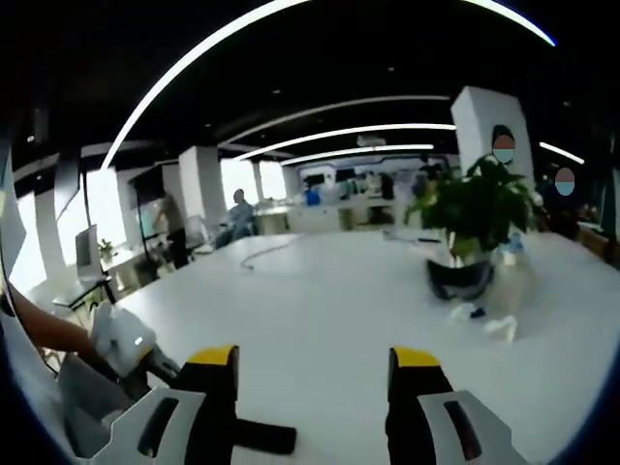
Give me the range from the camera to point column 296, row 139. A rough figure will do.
490 cm.
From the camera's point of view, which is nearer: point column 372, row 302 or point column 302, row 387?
Point column 302, row 387.
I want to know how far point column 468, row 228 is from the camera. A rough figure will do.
37 cm.
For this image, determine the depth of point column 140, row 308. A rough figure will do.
51 cm.
